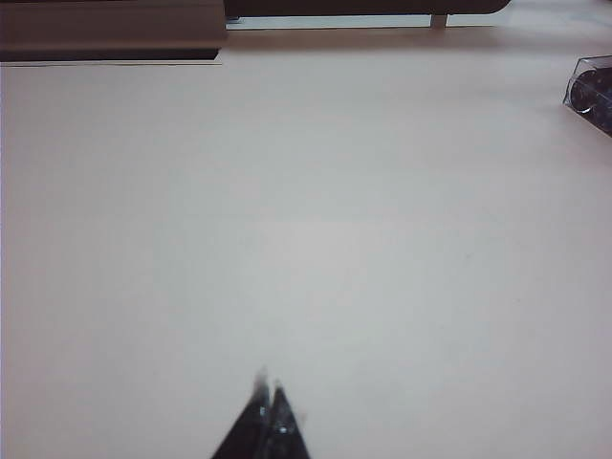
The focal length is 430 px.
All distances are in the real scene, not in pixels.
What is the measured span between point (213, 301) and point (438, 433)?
14.1 centimetres

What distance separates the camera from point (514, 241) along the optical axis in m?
0.296

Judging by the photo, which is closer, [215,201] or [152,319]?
[152,319]

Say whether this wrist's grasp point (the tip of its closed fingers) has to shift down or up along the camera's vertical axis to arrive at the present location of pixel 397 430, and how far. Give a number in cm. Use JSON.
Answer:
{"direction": "down", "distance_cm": 5.5}

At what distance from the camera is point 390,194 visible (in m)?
0.342

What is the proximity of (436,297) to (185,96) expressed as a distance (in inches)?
14.86

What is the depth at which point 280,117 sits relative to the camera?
0.454m

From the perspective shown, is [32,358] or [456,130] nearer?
[32,358]

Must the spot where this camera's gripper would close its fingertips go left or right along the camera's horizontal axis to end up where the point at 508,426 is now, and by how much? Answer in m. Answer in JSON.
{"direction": "right", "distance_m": 0.098}

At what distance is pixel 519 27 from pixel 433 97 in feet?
1.032

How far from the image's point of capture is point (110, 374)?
224 mm

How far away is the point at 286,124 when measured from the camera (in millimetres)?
440

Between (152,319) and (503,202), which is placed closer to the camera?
(152,319)

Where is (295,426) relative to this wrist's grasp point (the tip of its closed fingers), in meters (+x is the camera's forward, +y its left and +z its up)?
(0.106, -0.002, -0.054)

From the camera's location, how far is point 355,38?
65.2 centimetres

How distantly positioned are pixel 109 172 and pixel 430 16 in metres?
0.552

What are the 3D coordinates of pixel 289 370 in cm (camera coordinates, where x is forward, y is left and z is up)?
(22.4, 1.1, -7.3)

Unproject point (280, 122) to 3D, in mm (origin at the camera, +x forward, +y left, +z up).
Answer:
(444, 31, 107)

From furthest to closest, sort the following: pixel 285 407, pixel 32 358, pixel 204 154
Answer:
1. pixel 204 154
2. pixel 32 358
3. pixel 285 407

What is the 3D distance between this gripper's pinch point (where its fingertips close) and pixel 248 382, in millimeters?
132

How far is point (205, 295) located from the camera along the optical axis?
0.866ft

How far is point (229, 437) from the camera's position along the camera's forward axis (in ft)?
0.646

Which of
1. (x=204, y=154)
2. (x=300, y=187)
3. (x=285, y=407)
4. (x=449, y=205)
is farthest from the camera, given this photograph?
(x=204, y=154)

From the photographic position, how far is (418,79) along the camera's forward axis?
522 millimetres

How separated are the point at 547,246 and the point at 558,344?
82mm

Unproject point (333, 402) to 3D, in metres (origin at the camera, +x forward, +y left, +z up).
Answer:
(0.210, -0.010, -0.084)

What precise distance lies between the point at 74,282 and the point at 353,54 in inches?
18.52
